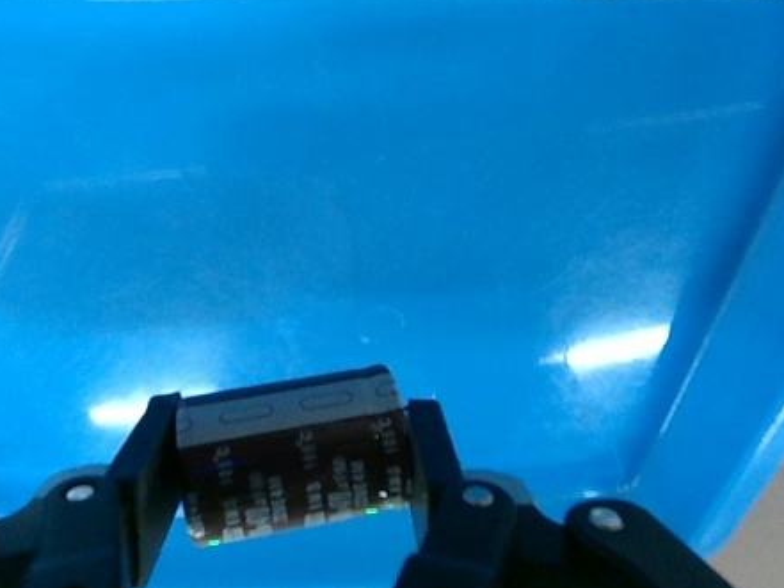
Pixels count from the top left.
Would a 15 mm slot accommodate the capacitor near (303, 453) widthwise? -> No
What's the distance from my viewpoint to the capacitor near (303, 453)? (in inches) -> The camera is 5.4 in from the capacitor near (303, 453).
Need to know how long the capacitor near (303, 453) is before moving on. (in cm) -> It comes to about 4.6 cm.
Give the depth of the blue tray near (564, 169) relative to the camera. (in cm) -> Looks like 19.3 cm.
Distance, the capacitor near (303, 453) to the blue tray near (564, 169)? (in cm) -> The distance is about 10.7 cm.
